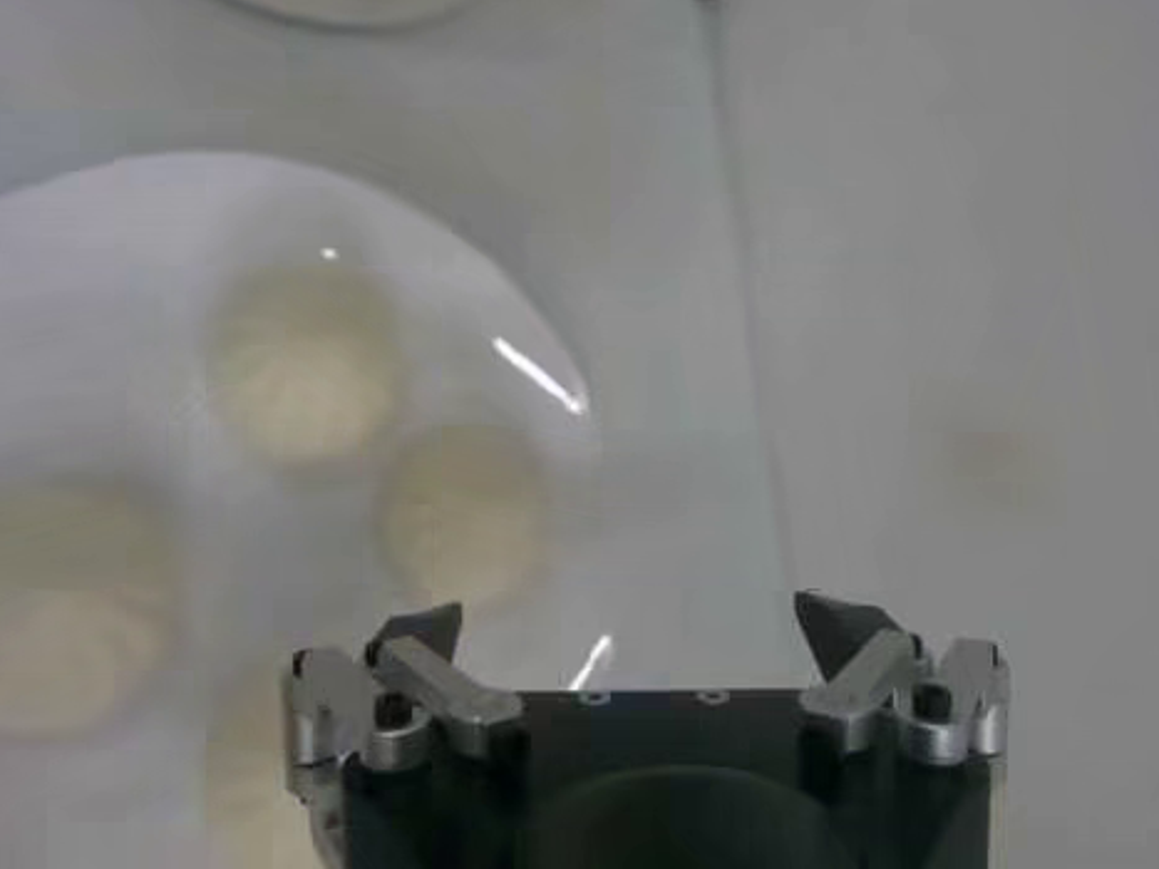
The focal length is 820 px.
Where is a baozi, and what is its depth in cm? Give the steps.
Pixel: (462, 507)
Edges: (464, 428), (464, 599)
Size in pixels = 599 − 428 = 171 px
True size ≈ 8.0 cm
Depth = focal length × true size ÷ size in pixels = 820 × 8.0 ÷ 171 = 38.4 cm
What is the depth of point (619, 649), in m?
0.42
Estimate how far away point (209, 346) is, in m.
0.33
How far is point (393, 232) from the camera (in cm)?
37.4
